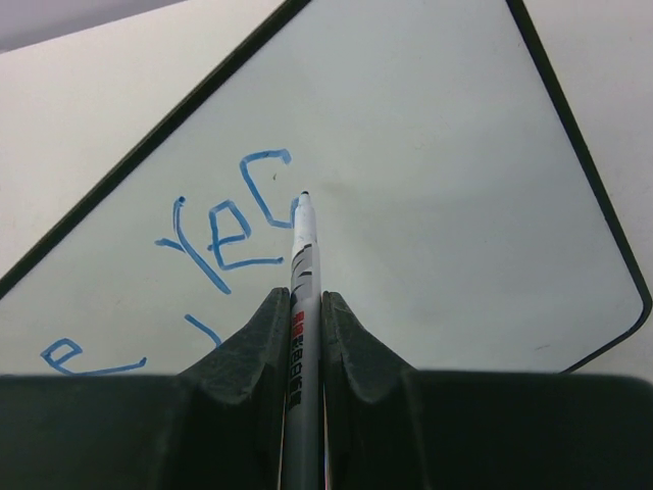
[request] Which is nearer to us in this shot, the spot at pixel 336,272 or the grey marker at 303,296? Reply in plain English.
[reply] Between the spot at pixel 336,272 and the grey marker at 303,296, the lens is nearest to the grey marker at 303,296.
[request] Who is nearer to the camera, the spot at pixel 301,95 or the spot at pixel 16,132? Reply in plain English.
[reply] In the depth comparison of the spot at pixel 301,95 and the spot at pixel 16,132, the closer one is the spot at pixel 301,95.
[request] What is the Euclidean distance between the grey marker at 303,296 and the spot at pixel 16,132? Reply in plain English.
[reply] The grey marker at 303,296 and the spot at pixel 16,132 are 0.611 m apart.
